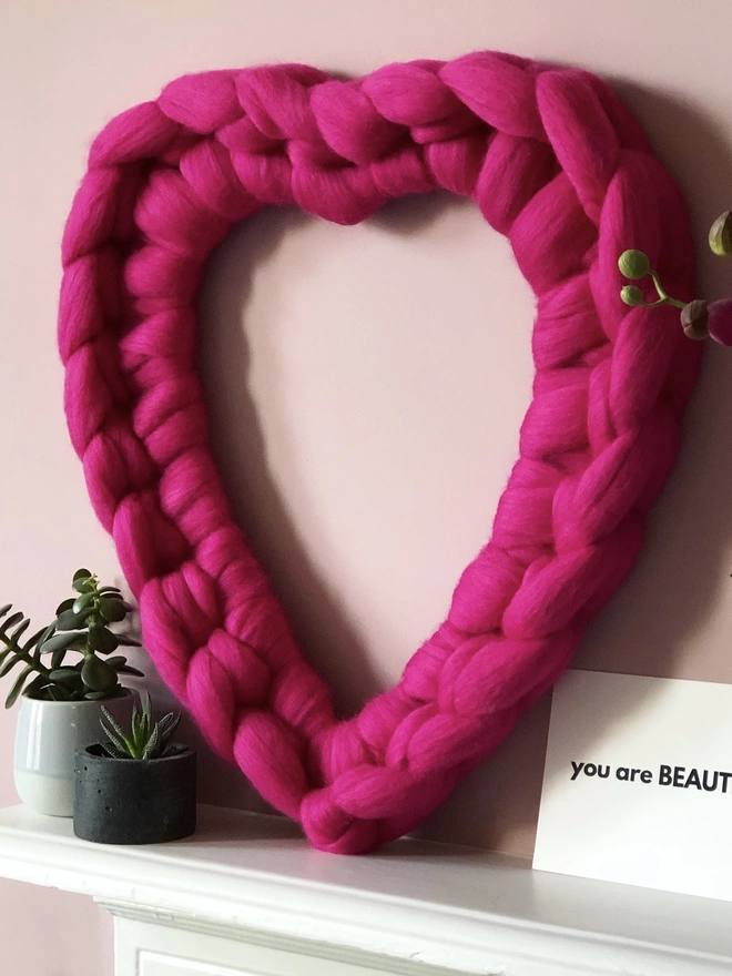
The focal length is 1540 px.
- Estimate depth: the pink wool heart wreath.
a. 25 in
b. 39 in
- b. 39 in
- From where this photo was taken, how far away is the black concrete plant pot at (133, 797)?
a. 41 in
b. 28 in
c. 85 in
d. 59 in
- a. 41 in
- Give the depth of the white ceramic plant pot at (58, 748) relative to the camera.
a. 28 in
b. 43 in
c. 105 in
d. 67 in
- b. 43 in
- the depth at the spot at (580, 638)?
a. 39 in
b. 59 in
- a. 39 in
